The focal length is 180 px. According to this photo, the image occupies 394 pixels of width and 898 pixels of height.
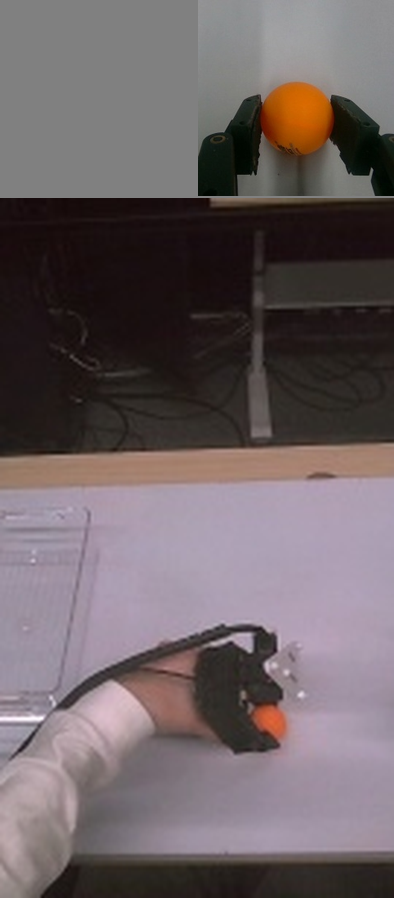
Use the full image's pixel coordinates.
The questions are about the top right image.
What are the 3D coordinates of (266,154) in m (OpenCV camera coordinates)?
(-0.021, 0.040, 0.123)

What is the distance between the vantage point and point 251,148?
2.76 inches

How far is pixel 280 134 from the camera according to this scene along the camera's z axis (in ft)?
0.25

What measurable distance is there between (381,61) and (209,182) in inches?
5.15

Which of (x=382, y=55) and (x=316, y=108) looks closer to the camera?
(x=316, y=108)

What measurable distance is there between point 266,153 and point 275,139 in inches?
2.00

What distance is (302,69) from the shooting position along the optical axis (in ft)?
0.43

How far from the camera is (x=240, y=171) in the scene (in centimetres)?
7.2

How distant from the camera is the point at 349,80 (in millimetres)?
130

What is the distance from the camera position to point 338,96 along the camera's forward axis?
9.7 cm

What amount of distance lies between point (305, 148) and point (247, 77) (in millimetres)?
74

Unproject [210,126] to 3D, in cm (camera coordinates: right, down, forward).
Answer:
(-6.2, 2.0, 12.3)

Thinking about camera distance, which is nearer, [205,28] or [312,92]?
[312,92]

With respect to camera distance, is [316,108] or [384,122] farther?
[384,122]

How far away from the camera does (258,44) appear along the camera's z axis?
13.1cm

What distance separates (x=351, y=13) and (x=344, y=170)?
113 millimetres

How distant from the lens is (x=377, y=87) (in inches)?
5.14

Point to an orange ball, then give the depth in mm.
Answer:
(297, 118), 75 mm
